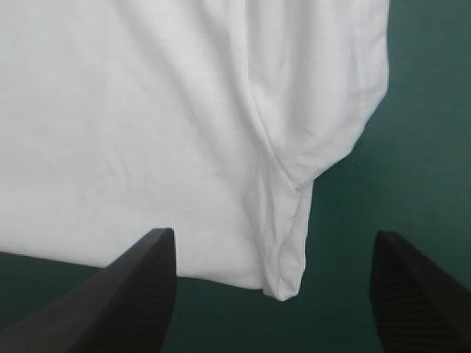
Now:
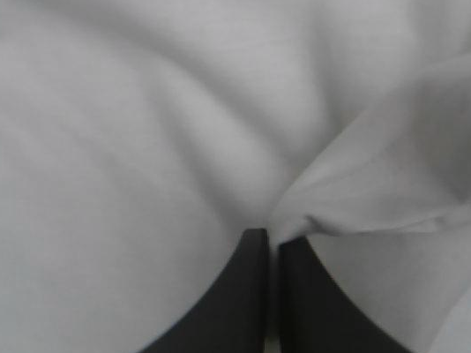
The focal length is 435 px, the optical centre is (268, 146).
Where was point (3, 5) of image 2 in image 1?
out of view
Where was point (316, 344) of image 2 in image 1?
on the gripper
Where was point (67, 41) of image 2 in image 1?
out of view
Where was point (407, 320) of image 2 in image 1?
[226, 44]
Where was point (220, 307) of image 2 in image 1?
on the gripper
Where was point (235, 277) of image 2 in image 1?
on the gripper
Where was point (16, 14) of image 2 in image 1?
out of view
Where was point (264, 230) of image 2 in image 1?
on the gripper
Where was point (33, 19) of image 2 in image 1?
out of view
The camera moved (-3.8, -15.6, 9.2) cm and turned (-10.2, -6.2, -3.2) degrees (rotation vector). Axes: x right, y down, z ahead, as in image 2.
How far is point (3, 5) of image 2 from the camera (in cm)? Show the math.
Same point in image 1: out of view, so can't triangulate
Depth by eye ≈ 14.6 cm
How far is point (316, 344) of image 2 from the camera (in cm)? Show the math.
Same point in image 1: it moves with the camera, so can't triangulate
Depth by eye ≈ 6.8 cm
